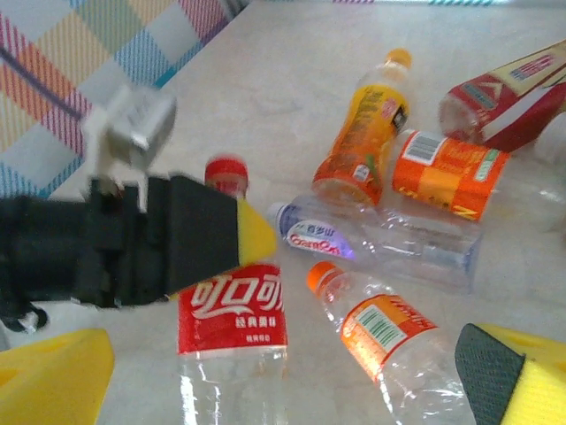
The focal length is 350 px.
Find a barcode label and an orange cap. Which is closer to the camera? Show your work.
Barcode label: at (384, 331), depth ≈ 21.6 cm
Orange cap: at (323, 272), depth ≈ 29.2 cm
Depths: 21.6 < 29.2
Answer: barcode label
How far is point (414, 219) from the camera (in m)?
0.275
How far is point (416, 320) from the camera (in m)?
0.221
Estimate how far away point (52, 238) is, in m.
0.164
